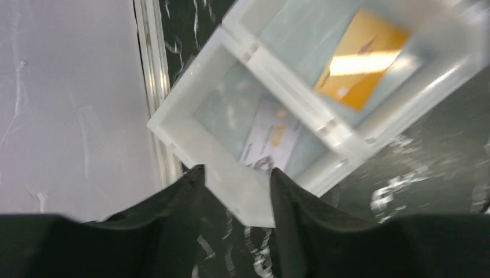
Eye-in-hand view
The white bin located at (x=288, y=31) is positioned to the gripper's right.
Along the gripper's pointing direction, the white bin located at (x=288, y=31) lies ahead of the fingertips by 16.8 centimetres.
